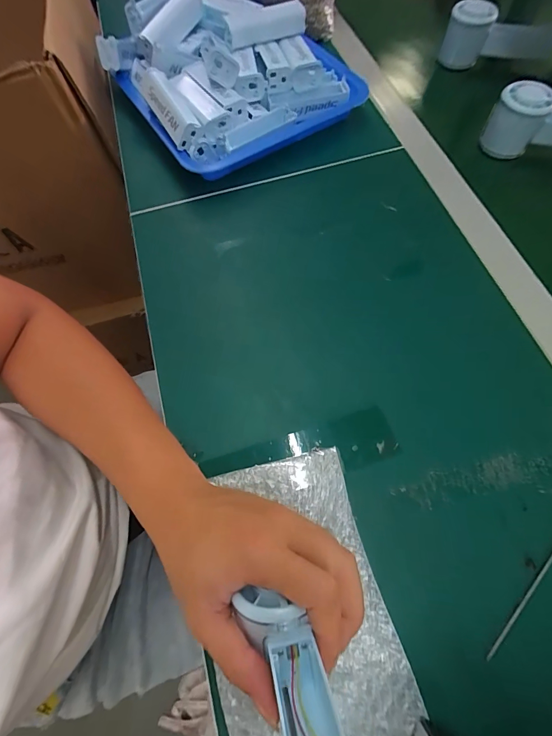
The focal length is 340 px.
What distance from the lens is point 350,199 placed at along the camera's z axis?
399 mm

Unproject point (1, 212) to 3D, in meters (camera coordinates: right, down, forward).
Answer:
(-0.392, -0.222, 0.475)

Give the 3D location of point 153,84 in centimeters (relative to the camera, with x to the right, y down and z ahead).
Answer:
(-14.2, -32.9, 38.6)

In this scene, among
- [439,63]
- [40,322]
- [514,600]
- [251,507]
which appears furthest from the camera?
[439,63]

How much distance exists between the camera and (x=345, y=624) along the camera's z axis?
0.199 meters

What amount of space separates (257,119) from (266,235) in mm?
157

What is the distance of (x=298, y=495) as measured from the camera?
0.904 feet

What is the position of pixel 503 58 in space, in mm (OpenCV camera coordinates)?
(348, -475, 516)

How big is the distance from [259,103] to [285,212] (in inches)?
6.07

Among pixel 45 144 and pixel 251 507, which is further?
pixel 45 144

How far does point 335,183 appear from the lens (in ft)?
1.353

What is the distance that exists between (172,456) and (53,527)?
0.407 feet

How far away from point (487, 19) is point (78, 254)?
68.2 centimetres

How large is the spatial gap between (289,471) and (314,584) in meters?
0.107

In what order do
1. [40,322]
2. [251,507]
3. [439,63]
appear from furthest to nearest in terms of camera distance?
[439,63], [40,322], [251,507]

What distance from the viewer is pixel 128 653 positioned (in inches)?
13.88

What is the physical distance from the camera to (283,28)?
421mm

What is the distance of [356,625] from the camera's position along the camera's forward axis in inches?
7.86

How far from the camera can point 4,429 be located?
0.262 metres

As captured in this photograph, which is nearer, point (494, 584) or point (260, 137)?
point (494, 584)

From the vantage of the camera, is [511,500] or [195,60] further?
[195,60]

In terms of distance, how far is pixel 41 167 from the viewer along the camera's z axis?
0.436 metres

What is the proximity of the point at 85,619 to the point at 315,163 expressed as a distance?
535 millimetres
